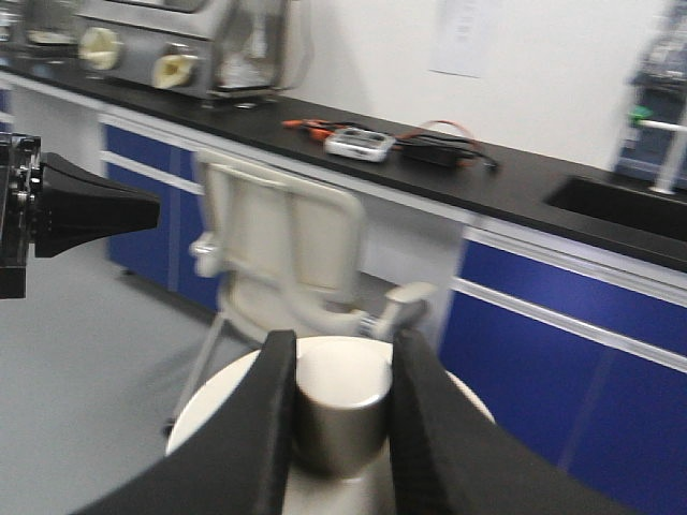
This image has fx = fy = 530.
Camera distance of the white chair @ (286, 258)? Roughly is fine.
106 cm
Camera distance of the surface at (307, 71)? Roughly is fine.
225 cm
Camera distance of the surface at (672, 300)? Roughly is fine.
112 cm
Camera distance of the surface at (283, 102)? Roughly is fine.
222 cm
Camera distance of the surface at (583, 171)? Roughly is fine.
166 cm
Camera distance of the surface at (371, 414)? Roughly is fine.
11 cm
